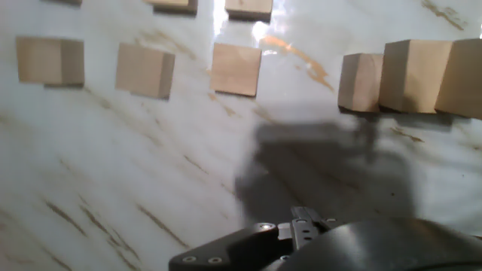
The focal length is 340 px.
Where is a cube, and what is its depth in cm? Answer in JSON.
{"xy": [144, 63], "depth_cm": 36.1}
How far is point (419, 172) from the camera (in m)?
0.42
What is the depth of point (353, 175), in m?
0.43
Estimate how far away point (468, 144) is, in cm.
41.4
